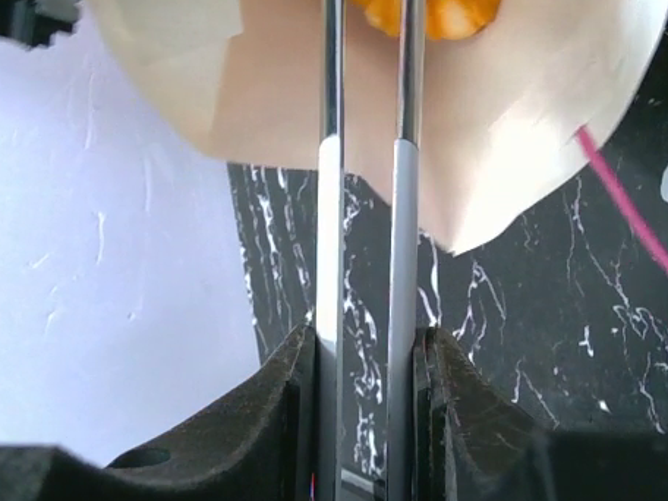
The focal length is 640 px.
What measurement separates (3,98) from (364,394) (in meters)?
0.488

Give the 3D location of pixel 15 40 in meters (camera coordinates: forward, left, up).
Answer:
(0.159, 0.074, 0.049)

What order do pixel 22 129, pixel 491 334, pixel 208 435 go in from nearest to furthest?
pixel 208 435 → pixel 491 334 → pixel 22 129

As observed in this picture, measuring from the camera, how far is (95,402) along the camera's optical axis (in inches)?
28.83

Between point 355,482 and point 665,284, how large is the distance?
0.393 meters

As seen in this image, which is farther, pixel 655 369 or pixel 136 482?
pixel 655 369

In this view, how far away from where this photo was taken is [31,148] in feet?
2.338

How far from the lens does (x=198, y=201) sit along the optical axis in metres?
0.790

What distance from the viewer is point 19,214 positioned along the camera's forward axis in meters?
0.706

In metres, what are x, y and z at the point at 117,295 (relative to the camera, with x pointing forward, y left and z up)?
(0.746, 0.240, -0.051)

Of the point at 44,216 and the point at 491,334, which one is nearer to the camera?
the point at 491,334

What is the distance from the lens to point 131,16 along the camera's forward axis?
0.199m

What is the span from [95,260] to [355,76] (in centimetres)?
58.1

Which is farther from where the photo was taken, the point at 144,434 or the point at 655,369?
the point at 144,434

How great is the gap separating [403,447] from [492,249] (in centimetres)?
26.9

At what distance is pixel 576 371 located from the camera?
0.329 m

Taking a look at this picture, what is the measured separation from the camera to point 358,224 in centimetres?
51.7

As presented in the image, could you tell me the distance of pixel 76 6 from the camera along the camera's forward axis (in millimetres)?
163

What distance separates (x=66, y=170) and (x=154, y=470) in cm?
71.7

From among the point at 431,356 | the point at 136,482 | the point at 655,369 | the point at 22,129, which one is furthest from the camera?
the point at 22,129

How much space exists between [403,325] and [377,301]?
1.240 feet

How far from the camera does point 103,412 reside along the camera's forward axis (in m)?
0.735

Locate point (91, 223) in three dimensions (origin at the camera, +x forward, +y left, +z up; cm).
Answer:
(73.6, 26.5, 2.9)
